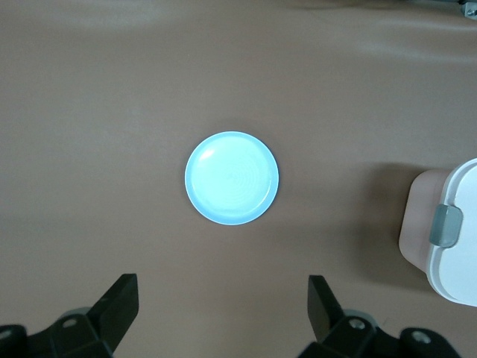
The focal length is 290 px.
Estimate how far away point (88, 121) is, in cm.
58.1
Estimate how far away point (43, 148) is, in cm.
58.3
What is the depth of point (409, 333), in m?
0.10
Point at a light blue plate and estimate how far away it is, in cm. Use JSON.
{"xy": [231, 169], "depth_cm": 58.6}
